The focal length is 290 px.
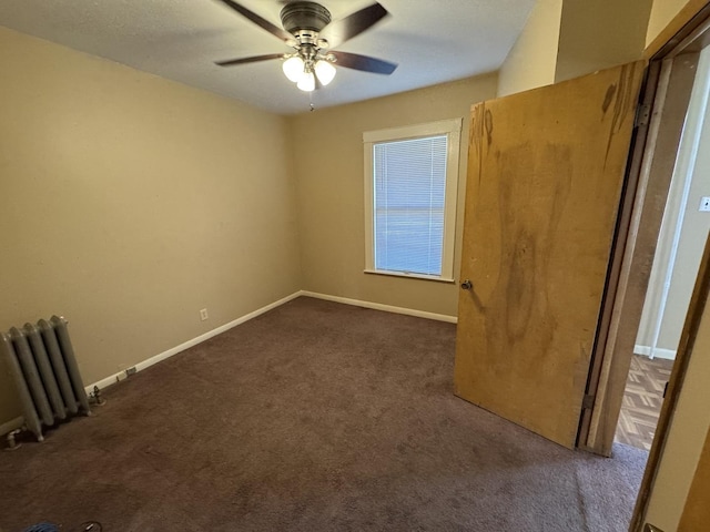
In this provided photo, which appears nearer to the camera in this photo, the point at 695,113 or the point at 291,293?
the point at 695,113

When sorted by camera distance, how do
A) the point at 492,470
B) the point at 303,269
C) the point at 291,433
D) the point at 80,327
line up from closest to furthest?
the point at 492,470 < the point at 291,433 < the point at 80,327 < the point at 303,269

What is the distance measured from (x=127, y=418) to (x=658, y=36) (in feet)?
11.6

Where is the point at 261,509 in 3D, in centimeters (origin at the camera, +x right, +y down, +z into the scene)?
(-45, 117, 141)

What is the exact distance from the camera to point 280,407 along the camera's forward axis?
6.93 ft

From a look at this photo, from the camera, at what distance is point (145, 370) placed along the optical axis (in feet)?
8.55

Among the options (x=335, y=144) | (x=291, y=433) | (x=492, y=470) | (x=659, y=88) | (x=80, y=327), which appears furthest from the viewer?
(x=335, y=144)

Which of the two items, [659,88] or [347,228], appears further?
[347,228]

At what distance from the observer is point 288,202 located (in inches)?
159

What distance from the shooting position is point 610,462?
1.61 meters

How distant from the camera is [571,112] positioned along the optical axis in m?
1.43

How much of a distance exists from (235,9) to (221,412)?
2.34 meters

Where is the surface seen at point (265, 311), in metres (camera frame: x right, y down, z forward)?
(-1.16, 0.60, 3.82)

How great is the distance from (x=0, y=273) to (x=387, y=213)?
3185 millimetres

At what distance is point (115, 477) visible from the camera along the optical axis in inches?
62.6

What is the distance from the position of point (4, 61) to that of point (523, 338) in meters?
3.55

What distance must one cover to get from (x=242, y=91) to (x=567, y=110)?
278 centimetres

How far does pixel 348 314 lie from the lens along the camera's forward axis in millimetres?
3721

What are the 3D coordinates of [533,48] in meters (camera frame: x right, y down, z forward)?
(1.06, -1.30, 1.76)

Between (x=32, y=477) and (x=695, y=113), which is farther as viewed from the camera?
(x=695, y=113)

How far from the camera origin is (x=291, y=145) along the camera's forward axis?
3.96m

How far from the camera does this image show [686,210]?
7.47 ft

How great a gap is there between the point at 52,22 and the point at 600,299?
135 inches
